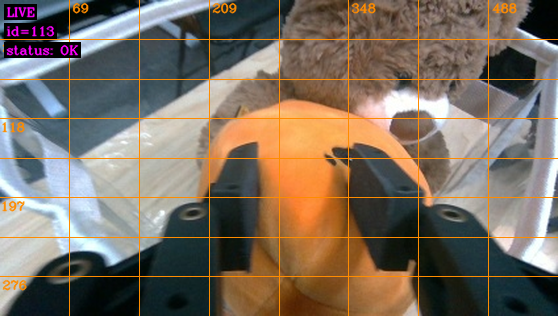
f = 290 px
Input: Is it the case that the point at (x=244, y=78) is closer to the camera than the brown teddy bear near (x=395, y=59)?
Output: no
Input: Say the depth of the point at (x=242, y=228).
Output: 77 mm
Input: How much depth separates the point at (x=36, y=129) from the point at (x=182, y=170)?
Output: 212 mm
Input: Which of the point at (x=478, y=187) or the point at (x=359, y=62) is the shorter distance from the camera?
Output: the point at (x=359, y=62)
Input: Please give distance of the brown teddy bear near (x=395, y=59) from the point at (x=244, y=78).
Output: 350 mm
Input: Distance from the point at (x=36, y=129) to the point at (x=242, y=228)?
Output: 135 mm
